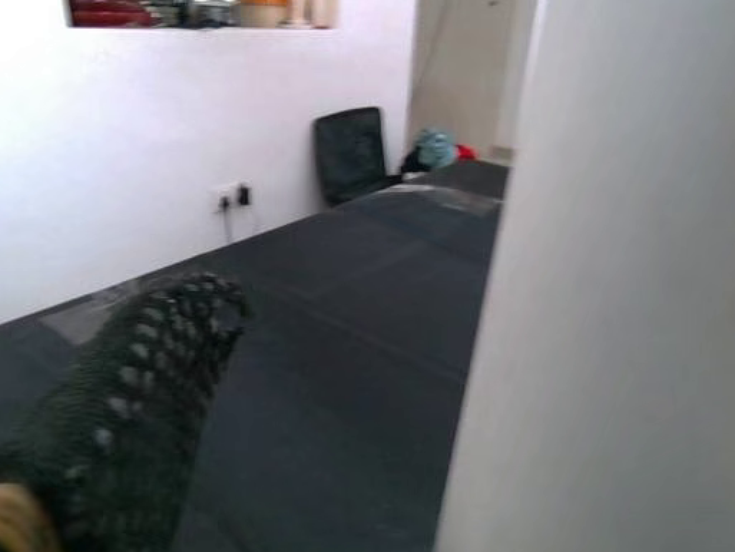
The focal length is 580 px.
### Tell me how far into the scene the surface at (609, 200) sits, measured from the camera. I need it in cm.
6.8

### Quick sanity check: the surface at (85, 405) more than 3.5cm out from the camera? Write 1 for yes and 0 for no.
1

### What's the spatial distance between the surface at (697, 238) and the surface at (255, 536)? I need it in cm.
29.1

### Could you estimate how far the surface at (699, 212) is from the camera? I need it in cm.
6.3

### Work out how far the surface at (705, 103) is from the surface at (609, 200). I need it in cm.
1.4

